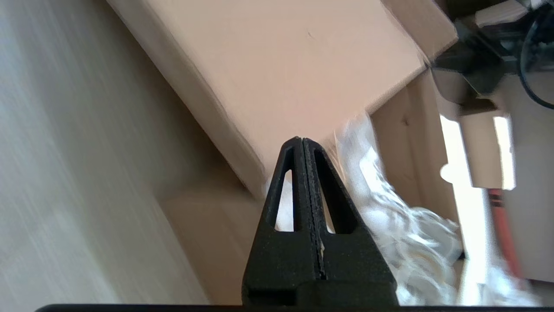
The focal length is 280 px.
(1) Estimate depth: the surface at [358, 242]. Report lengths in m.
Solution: 0.078
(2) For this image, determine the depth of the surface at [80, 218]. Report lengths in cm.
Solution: 19.6
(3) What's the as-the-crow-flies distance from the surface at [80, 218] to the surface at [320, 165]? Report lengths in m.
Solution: 0.180
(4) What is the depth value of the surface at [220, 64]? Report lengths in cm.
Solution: 17.9
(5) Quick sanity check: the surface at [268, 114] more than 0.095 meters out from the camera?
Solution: yep
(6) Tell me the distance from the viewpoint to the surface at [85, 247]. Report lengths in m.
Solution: 0.195
